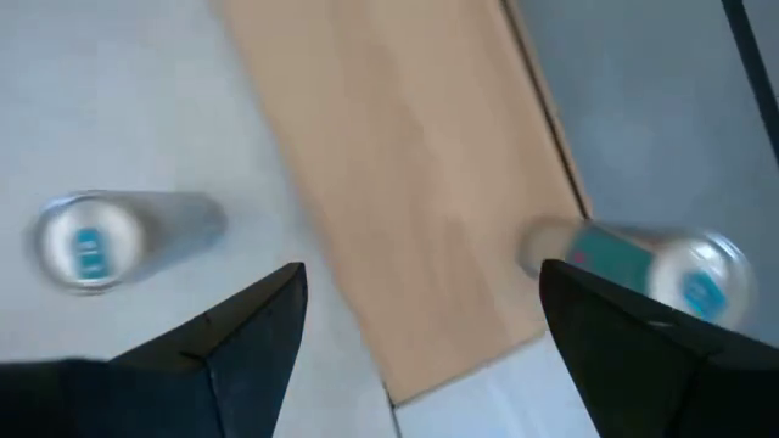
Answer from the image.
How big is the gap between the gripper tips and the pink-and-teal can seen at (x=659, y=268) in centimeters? 14.1
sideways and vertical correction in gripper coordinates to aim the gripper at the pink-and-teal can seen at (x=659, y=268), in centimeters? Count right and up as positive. [11.8, -3.1]
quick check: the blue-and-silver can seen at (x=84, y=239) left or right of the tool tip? left
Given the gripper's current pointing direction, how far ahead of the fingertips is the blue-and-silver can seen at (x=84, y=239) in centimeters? 7.4
